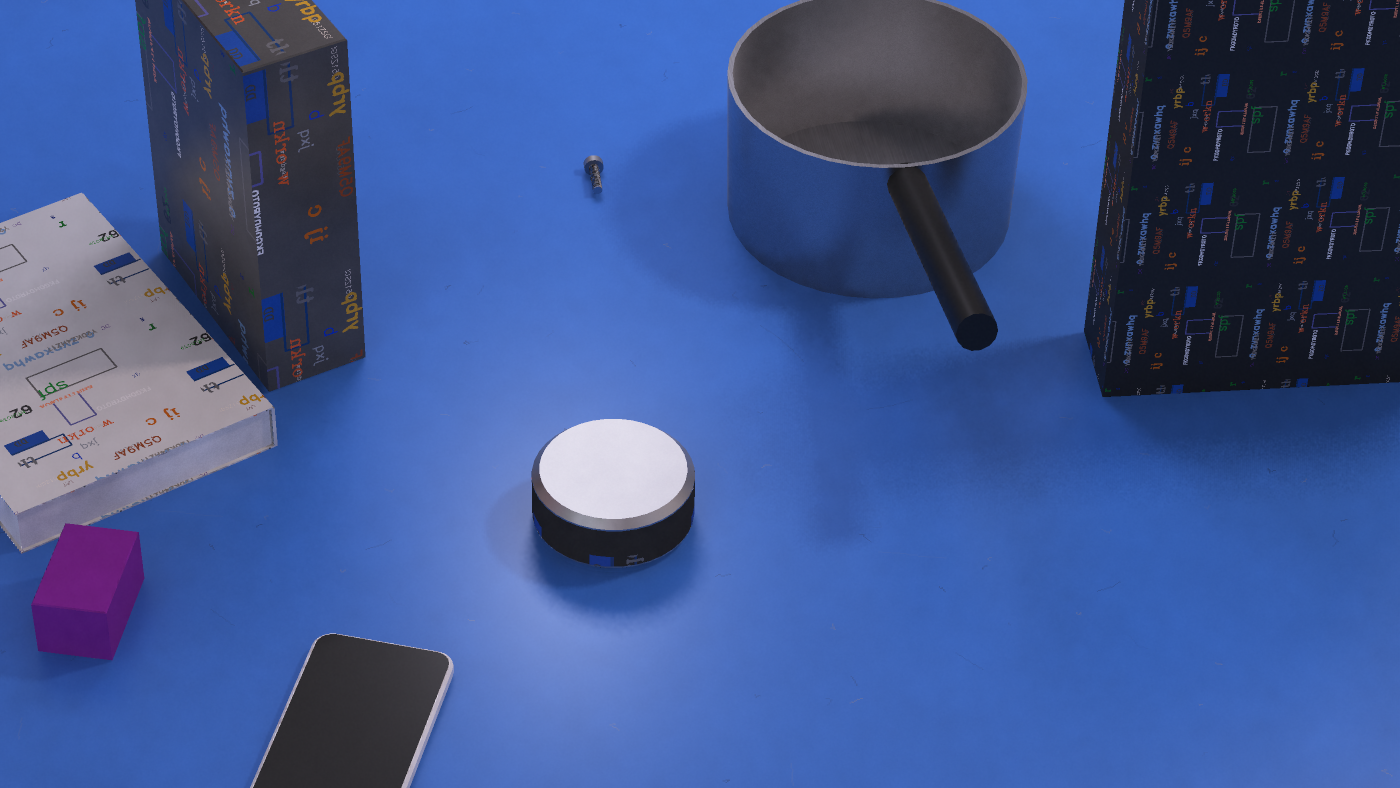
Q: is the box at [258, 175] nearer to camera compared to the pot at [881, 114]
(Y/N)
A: Y
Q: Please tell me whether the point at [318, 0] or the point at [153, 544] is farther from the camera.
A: the point at [318, 0]
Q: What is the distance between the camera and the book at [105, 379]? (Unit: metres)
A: 1.84 metres
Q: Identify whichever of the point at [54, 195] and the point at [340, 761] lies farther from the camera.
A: the point at [54, 195]
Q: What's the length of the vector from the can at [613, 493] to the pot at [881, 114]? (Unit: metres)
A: 0.40 metres
